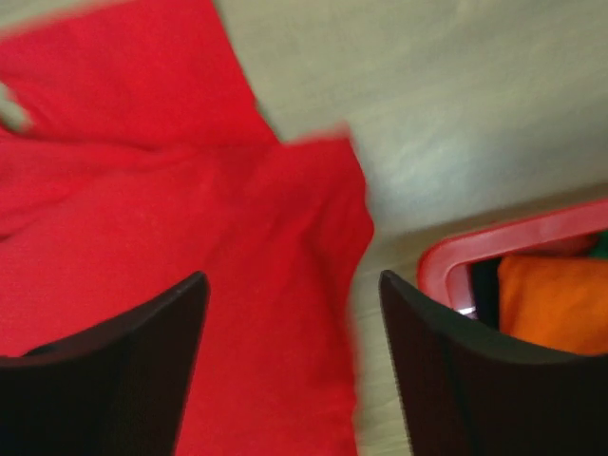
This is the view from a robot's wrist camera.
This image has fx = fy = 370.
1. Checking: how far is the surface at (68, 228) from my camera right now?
304 millimetres
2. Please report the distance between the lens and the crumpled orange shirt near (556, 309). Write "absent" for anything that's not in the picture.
207 millimetres
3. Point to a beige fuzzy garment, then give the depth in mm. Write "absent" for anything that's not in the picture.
absent
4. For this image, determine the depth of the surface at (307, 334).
277 millimetres
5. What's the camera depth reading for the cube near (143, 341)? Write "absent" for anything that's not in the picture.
absent
